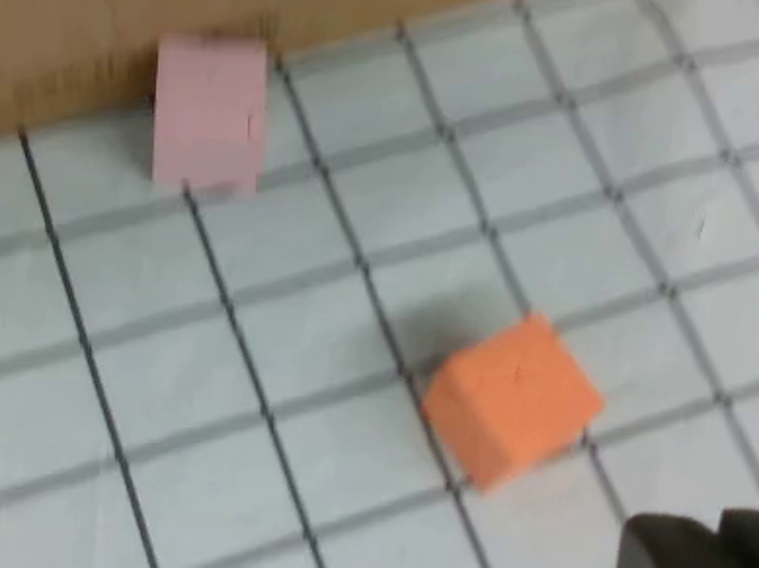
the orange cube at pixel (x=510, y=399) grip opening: 4.6 cm
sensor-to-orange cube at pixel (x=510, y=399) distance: 34.1 cm
